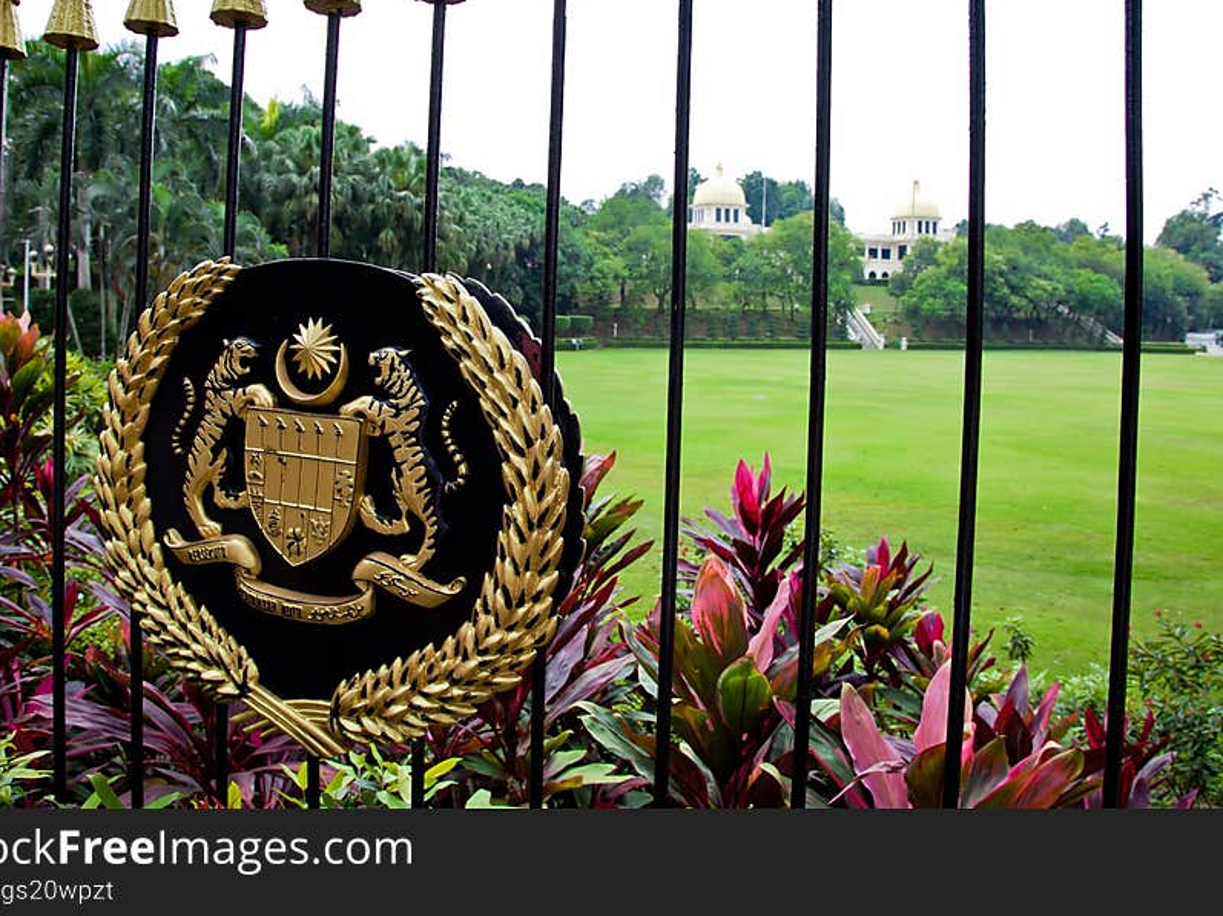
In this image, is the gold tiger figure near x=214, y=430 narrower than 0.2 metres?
yes

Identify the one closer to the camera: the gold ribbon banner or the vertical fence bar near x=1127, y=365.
the vertical fence bar

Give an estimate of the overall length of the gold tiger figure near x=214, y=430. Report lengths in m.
0.31 metres

